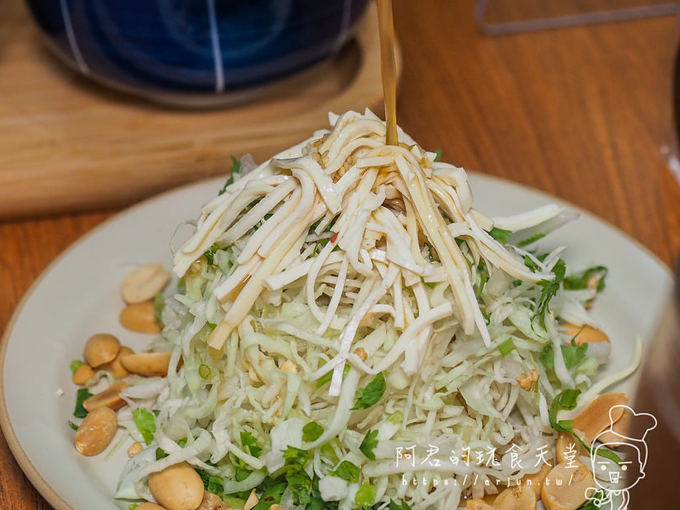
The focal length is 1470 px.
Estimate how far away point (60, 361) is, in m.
0.469
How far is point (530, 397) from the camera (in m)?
0.439
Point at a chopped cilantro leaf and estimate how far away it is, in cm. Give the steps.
Position in the image: (549, 291)
Edge pixels: (535, 318), (562, 261)
Apparent span = sqrt((562 - 535)^2 + (318 - 261)^2) = 63 px
True span ≈ 1.9 cm
Depth = focal length * true span / apparent span = 1470 * 1.9 / 63 = 44.3 cm
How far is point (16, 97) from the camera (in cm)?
59.5
